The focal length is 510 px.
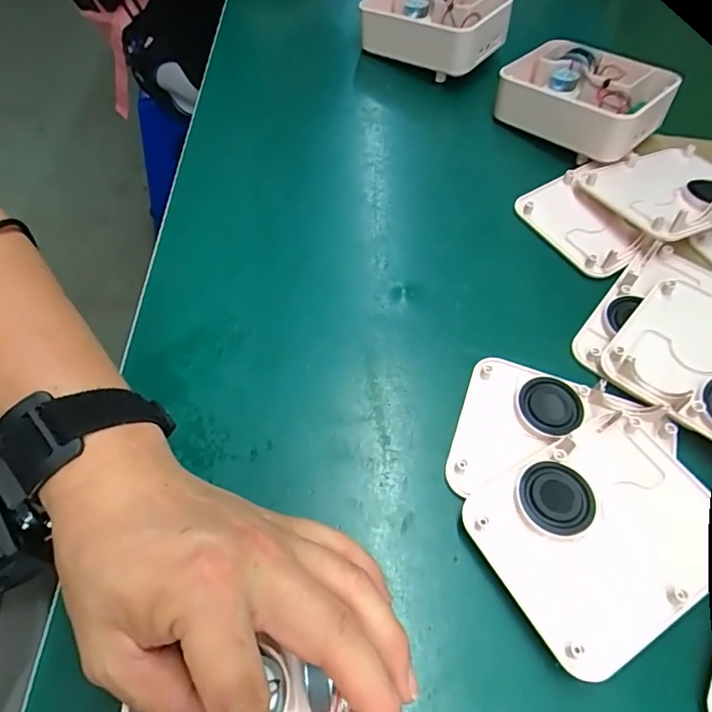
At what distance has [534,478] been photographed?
279mm

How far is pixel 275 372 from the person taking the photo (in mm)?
328

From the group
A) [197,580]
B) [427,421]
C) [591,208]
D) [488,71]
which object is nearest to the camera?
[197,580]

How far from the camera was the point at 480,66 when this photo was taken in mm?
503

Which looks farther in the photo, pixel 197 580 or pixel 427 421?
pixel 427 421

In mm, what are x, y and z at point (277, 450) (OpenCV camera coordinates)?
(-46, 55, 300)

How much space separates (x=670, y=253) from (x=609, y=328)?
88 millimetres

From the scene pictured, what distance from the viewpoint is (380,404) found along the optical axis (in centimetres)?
31.6

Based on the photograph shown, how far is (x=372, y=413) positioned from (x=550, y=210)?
0.784 ft

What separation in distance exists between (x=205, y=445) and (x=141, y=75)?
0.829 m

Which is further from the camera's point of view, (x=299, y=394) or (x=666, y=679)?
(x=299, y=394)

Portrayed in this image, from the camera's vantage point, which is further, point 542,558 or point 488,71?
point 488,71

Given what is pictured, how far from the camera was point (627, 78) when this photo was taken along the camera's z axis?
1.445ft

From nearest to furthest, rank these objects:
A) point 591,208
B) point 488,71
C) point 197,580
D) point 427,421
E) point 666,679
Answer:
1. point 197,580
2. point 666,679
3. point 427,421
4. point 591,208
5. point 488,71

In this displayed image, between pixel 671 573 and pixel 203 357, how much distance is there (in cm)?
28.8

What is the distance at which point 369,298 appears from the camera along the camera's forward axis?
1.193 feet

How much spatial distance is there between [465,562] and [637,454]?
118 mm

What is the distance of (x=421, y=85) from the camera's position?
1.714 ft

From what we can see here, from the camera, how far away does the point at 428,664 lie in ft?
0.808

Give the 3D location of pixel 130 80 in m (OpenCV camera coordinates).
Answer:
(-0.404, -0.493, 0.915)

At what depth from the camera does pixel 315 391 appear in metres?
0.321

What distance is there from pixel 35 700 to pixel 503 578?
232mm

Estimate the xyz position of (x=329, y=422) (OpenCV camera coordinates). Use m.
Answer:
(-0.016, 0.040, 0.310)
